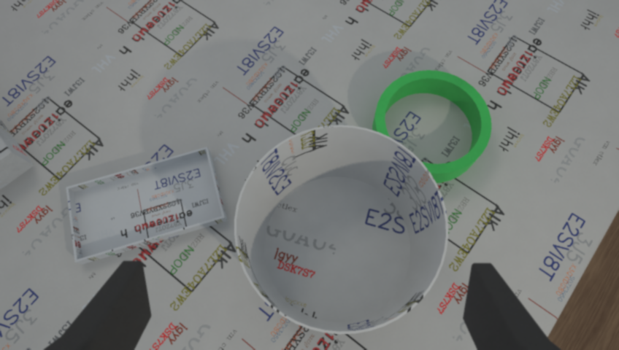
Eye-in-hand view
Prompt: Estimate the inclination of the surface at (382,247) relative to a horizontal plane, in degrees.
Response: roughly 0 deg

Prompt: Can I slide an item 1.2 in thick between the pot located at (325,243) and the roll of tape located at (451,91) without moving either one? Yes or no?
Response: no

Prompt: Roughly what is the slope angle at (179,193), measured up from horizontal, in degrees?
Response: roughly 0 deg

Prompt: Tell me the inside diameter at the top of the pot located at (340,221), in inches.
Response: roughly 5.0 in

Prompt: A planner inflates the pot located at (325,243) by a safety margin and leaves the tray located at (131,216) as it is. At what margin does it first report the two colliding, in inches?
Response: roughly 1.2 in

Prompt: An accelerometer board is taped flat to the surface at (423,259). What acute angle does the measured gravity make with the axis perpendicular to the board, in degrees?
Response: roughly 84 deg

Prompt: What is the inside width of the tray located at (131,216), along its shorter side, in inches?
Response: roughly 2.3 in

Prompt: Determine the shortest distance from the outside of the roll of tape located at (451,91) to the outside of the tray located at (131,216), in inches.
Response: roughly 5.3 in

